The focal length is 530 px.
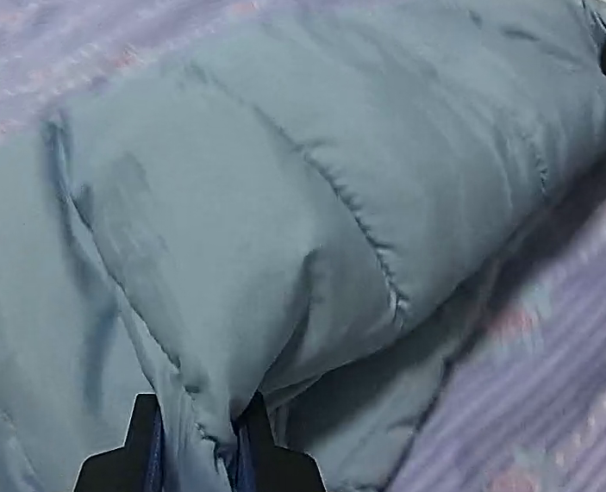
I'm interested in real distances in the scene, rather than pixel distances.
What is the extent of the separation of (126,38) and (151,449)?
0.974 feet

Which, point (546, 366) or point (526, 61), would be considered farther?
point (526, 61)

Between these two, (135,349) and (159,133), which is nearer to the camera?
(135,349)

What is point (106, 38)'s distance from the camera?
31.9cm

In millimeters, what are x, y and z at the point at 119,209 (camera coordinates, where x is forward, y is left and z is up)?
(140, 50, 10)

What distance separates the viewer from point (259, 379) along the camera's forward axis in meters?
0.116

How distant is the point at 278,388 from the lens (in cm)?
12.8

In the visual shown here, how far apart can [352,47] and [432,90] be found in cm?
3.6

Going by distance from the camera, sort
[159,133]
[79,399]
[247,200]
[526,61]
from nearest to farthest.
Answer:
[79,399]
[247,200]
[159,133]
[526,61]

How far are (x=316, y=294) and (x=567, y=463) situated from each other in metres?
0.101

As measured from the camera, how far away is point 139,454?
0.087 meters

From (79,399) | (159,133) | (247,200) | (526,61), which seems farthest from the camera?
(526,61)

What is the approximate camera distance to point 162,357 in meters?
0.118

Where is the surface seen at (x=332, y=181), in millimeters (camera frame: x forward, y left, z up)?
(144, -8, 17)

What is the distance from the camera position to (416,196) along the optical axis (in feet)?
0.483

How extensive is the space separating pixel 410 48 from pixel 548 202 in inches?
3.07

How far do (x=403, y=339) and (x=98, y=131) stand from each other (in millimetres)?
118

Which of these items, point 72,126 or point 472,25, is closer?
point 72,126

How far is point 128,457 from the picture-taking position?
8.6 centimetres

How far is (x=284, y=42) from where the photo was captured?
192 millimetres

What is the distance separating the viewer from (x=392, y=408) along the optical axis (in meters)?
0.147

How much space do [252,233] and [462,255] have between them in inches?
2.61

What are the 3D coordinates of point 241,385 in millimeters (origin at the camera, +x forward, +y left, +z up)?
(112, 13, -30)
